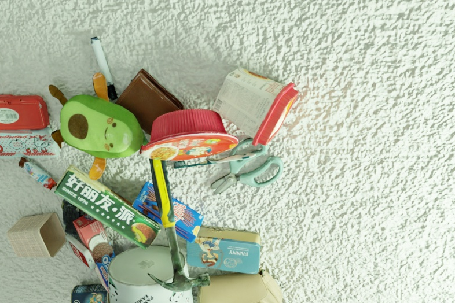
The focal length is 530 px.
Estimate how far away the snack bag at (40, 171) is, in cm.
126.3
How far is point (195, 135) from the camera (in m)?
1.01
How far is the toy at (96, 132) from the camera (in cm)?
110.5
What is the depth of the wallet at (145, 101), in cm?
109.5
